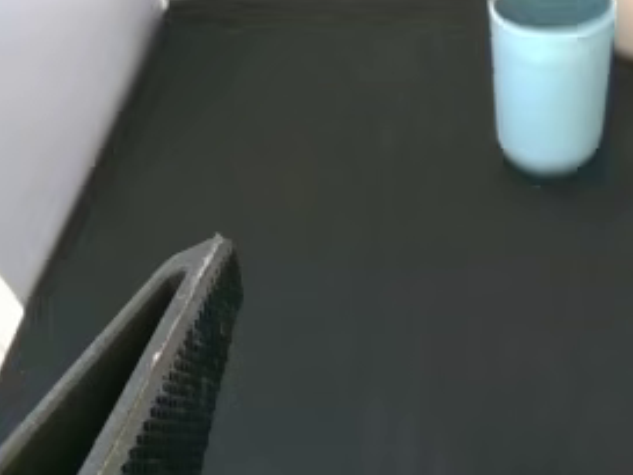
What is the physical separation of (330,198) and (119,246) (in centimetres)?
13.4

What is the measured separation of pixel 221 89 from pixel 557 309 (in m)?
0.348

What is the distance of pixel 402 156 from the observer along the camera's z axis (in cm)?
50.8

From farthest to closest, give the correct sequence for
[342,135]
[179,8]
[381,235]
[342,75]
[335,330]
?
[179,8] → [342,75] → [342,135] → [381,235] → [335,330]

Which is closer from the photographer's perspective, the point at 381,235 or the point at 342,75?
the point at 381,235

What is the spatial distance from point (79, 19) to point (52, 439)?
0.560 meters

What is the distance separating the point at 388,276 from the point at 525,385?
108 mm

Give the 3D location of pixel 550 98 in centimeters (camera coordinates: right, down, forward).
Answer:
(13.3, -7.9, 41.5)

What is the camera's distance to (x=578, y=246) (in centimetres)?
41.0

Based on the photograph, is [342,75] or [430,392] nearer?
[430,392]

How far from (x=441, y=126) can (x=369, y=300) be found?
0.168 metres

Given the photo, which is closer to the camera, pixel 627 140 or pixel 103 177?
pixel 627 140

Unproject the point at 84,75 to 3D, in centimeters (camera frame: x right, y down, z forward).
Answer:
(-16.5, -11.7, 59.8)

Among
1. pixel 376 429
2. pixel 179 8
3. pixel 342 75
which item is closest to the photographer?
pixel 376 429

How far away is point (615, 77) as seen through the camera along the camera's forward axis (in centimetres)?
52.8

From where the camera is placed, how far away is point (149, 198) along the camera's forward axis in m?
0.530

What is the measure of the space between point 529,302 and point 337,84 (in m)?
0.274

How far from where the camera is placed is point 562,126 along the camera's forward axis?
0.430m

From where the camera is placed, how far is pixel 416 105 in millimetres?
551

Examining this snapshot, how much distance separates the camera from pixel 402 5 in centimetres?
66.9

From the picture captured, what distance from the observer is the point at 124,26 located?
667 millimetres

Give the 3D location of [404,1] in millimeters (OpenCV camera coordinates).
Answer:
(80, -207, 673)

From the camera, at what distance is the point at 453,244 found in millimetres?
433
